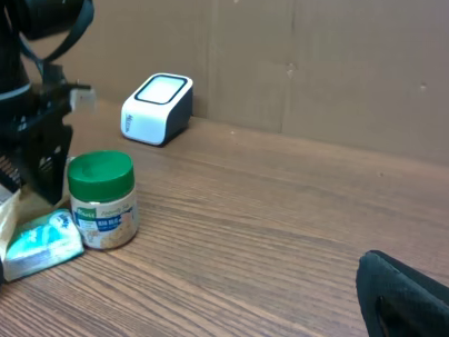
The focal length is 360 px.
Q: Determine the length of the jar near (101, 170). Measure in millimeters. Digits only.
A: 101
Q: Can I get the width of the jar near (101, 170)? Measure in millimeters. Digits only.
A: 62
